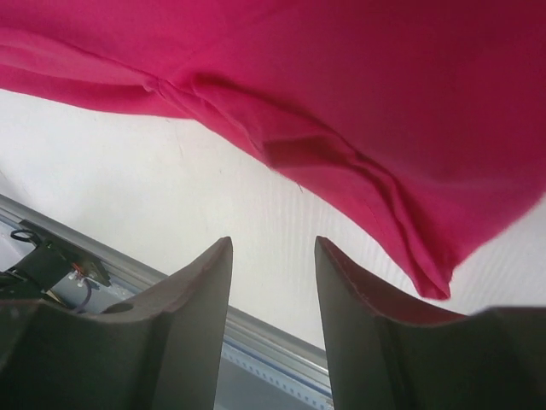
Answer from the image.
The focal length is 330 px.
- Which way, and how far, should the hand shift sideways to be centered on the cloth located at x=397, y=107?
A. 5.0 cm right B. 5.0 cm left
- A
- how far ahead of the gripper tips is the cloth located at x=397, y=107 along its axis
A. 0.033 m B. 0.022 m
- A
